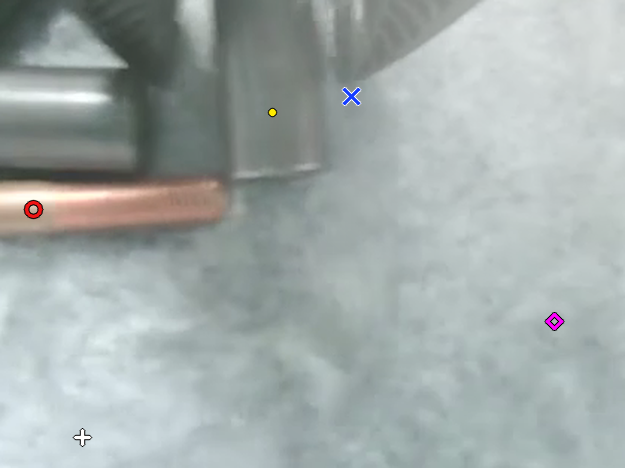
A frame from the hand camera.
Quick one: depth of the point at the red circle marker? 108 mm.
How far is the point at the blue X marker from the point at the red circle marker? 56 mm.
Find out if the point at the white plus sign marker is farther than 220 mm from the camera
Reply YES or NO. NO.
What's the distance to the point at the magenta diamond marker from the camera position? 114 mm.
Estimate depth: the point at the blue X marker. 114 mm.
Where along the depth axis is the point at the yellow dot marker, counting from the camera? 105 mm.
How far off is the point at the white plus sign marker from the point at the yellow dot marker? 61 mm.
